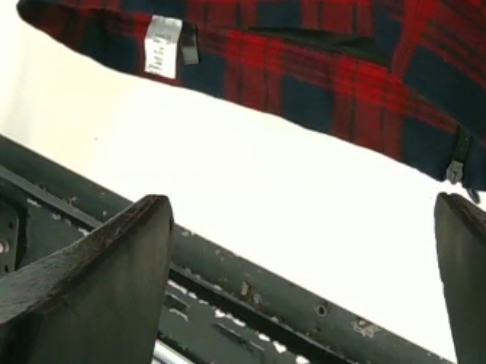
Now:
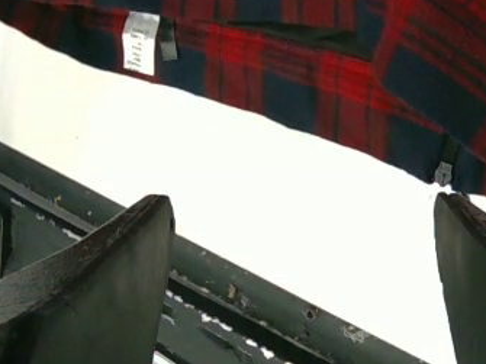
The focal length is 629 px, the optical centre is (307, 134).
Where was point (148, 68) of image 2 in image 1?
[169, 72]
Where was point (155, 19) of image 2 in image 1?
[178, 25]
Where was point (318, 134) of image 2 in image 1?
[334, 134]
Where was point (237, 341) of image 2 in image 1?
[249, 336]
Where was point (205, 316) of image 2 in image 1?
[219, 312]
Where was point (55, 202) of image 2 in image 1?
[70, 202]
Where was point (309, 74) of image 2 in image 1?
[327, 78]
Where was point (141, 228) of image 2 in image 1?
on the gripper
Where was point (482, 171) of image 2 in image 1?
out of view
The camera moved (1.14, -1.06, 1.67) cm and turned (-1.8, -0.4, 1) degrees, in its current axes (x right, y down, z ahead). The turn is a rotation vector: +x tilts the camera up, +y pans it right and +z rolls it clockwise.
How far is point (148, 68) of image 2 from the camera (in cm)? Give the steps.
Match in image 1: (169, 72)
Lens distortion: small
Corrected for the turn = (169, 72) rotated by (1.8, 0.4, -1) degrees = (172, 54)
Disparity in x = 172 - 148 = 24 px
Pixels from centre = 172 - 307 = -135 px
Depth = (focal length * move right - pixels from centre * move ahead) / disparity = (629 * 1.14 - (-135) * 1.67) / 24 = (717.06 - (-225.45)) / 24 = 942.51 / 24 = 39.3 cm
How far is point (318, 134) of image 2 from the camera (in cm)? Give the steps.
Match in image 1: (334, 134)
Lens distortion: small
Corrected for the turn = (334, 134) rotated by (1.8, 0.4, -1) degrees = (338, 114)
Disparity in x = 338 - 318 = 20 px
Pixels from centre = 338 - 307 = 31 px
Depth = (focal length * move right - pixels from centre * move ahead) / disparity = (629 * 1.14 - 31 * 1.67) / 20 = (717.06 - 51.77) / 20 = 665.29 / 20 = 33.3 cm
